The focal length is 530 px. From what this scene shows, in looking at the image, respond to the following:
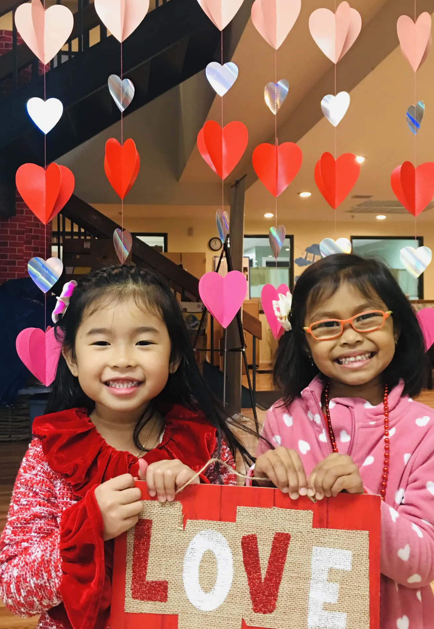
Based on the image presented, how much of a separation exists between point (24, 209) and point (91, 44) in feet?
10.9

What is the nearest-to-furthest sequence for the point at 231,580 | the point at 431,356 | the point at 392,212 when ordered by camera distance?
the point at 231,580 → the point at 431,356 → the point at 392,212

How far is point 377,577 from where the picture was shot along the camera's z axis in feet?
2.30

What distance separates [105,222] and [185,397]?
3.94m

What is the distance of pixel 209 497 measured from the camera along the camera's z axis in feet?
2.39

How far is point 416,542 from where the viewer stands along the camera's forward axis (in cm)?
76

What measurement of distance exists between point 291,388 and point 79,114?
10.7ft

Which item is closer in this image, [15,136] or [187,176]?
[15,136]

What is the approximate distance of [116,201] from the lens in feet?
21.7

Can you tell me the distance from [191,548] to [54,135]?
145 inches

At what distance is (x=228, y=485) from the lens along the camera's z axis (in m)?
0.73

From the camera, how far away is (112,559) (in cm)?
78

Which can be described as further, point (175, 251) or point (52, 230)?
point (175, 251)

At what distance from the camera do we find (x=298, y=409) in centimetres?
98

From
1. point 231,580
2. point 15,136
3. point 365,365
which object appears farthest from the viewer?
point 15,136

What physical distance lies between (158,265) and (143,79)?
1628 millimetres

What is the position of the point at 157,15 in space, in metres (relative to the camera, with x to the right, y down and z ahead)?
(-0.37, -1.85, 3.30)

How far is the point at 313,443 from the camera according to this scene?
0.93 meters

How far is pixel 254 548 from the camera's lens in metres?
0.72

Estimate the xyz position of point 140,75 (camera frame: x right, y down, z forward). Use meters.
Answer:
(-0.50, -1.56, 3.48)

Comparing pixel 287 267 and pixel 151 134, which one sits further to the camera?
pixel 287 267

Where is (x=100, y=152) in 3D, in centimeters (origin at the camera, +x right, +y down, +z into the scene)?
(-144, -200, 662)

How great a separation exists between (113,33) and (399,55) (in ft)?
6.81
